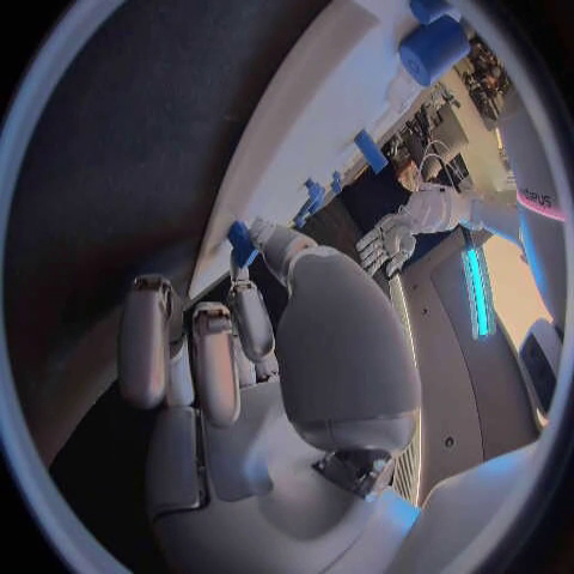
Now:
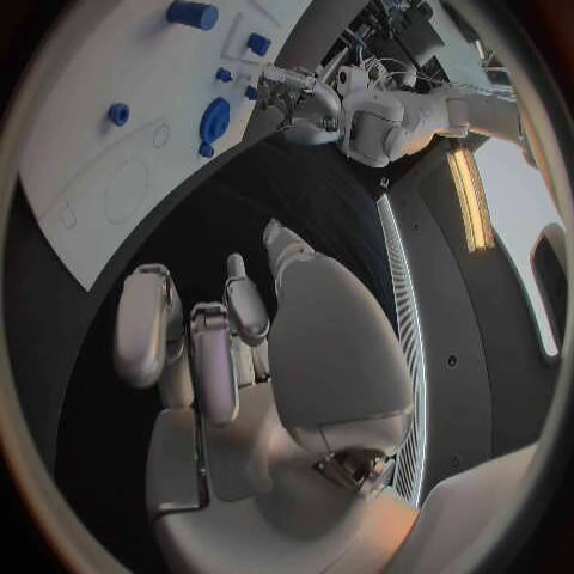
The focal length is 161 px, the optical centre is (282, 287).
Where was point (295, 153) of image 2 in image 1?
[326, 224]
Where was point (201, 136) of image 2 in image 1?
[300, 211]
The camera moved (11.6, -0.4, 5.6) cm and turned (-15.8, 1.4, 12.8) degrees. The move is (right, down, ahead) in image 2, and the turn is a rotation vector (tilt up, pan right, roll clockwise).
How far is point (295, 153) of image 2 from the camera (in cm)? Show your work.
Same point in image 1: (326, 224)
Lens distortion: too large to triangulate
Depth by eye ≈ 125.0 cm
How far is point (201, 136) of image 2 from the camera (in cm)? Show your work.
Same point in image 1: (300, 211)
Lens distortion: too large to triangulate
Depth by eye ≈ 18.6 cm
